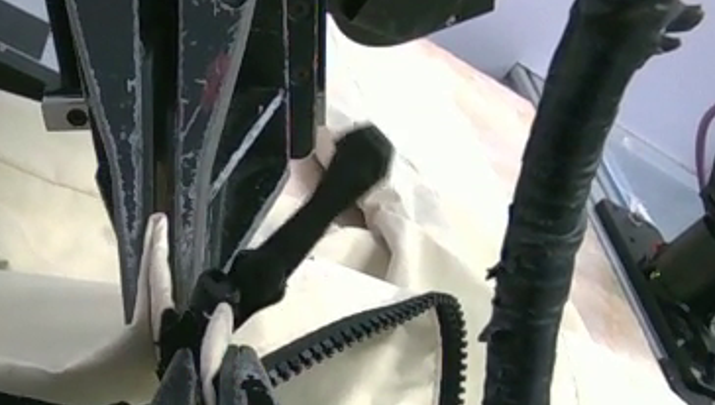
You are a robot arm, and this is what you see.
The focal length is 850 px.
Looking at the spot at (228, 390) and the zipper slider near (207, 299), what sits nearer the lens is the spot at (228, 390).
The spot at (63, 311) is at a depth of 27 cm.
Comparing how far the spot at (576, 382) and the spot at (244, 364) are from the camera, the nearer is the spot at (244, 364).
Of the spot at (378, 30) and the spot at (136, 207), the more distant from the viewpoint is the spot at (378, 30).
